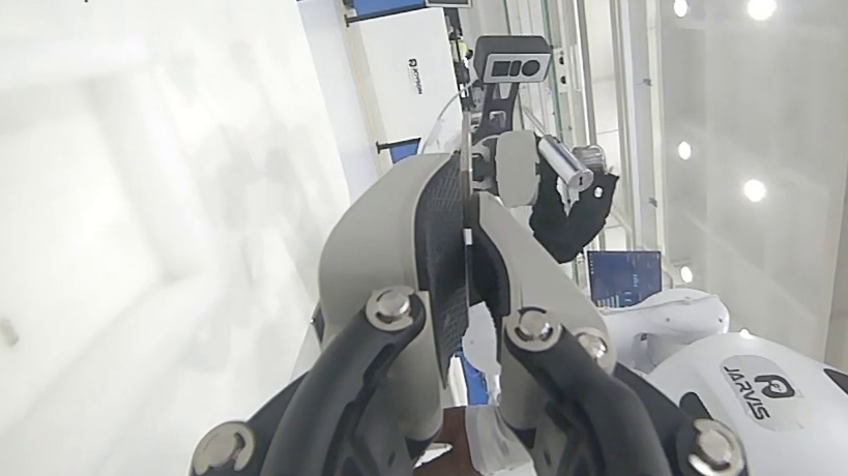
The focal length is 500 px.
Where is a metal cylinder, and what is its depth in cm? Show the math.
Location: (568, 167)
Endpoints: (539, 139), (588, 187)
Size in pixels = √((588 - 539)² + (187 - 139)²) = 69 px
Actual size ≈ 4.8 cm
Distance from the camera = focal length · actual size / size in pixels = 500 · 4.8 / 69 = 34.8 cm
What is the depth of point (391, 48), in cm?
488.2
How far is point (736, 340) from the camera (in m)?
0.542
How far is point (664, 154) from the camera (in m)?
5.768
